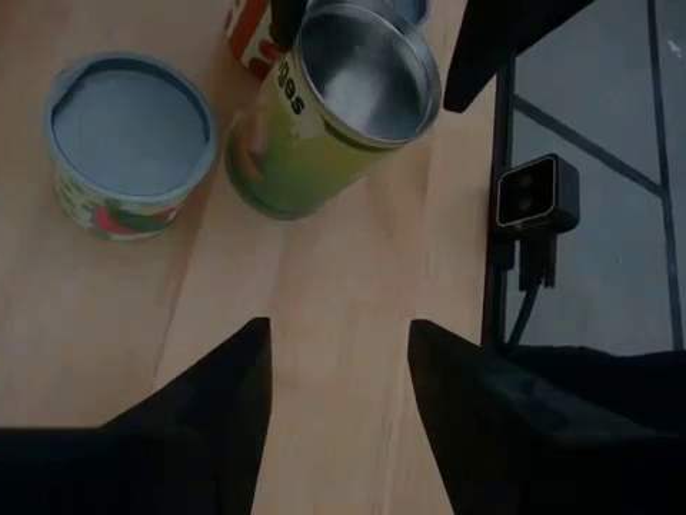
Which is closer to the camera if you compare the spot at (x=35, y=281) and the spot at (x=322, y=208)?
spot at (x=35, y=281)
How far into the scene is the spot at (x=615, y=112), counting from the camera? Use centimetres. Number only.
225.3
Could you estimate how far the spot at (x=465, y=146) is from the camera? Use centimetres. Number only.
35.2
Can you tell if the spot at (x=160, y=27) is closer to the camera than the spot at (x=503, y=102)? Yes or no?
yes
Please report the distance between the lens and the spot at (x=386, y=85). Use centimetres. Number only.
18.8
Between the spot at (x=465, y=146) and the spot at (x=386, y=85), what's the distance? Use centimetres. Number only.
18.0
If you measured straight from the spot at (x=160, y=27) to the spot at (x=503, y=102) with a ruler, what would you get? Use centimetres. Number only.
27.0
